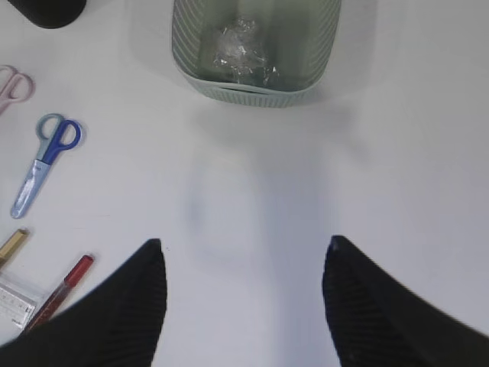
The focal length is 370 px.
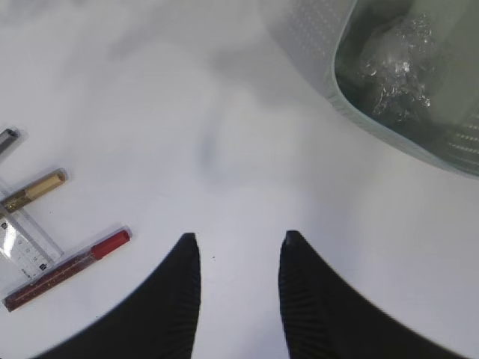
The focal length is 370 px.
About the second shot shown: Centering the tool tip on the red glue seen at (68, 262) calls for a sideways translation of 15.1 centimeters left.
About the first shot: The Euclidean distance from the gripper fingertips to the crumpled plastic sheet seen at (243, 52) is 32.2 centimeters.
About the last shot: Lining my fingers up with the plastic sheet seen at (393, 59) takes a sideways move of 12.7 centimeters right.
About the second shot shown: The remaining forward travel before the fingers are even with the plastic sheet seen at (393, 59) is 19.6 centimeters.
